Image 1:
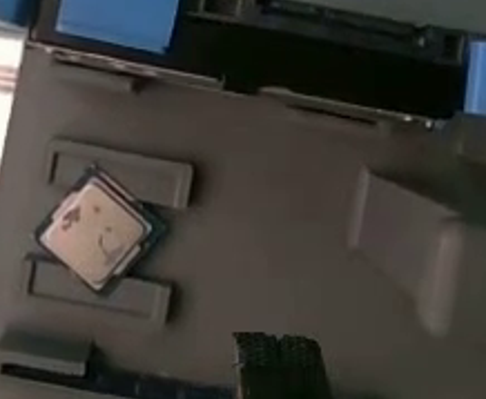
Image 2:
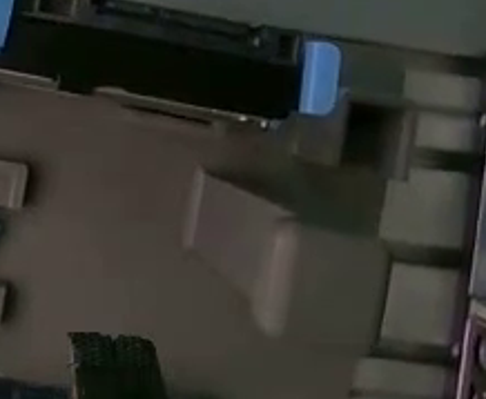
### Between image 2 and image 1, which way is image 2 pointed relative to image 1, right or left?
Right

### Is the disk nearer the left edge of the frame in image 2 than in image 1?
Yes

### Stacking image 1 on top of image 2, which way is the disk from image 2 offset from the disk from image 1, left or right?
Left

